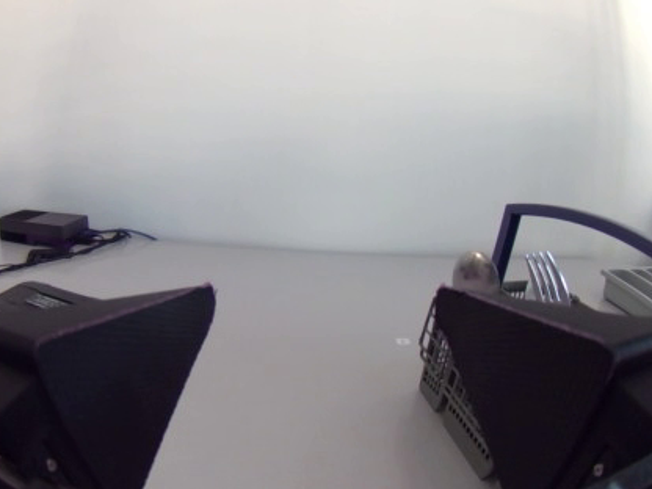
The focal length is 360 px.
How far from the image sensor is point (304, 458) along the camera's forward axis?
264mm

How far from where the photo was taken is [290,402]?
13.16 inches

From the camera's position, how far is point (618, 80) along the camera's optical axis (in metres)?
0.733

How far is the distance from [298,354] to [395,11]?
741mm

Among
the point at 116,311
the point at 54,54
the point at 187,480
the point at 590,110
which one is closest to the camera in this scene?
the point at 116,311

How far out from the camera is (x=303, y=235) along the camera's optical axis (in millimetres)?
818

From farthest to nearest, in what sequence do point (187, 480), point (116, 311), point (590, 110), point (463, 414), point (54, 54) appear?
point (590, 110) → point (54, 54) → point (463, 414) → point (187, 480) → point (116, 311)

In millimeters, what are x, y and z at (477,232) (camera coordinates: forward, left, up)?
(838, -380, 23)

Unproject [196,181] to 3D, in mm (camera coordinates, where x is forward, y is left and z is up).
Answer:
(770, 298, 141)

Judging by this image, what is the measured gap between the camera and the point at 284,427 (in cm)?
29.8

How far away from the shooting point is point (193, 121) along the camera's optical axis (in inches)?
28.77

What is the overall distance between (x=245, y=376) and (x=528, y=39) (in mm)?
970

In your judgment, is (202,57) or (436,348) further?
(202,57)

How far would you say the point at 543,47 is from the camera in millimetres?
707

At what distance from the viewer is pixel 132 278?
0.569 meters

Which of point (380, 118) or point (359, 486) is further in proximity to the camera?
point (380, 118)

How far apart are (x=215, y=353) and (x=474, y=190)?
69.0 cm

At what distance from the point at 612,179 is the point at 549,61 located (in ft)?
1.381

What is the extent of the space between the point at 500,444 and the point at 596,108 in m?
1.099

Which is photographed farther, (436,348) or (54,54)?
(54,54)

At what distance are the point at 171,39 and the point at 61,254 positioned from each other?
1.779 ft

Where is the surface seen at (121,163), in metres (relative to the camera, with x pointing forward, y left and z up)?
(0.746, 0.498, 0.184)

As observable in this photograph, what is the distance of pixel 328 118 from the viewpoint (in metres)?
0.746
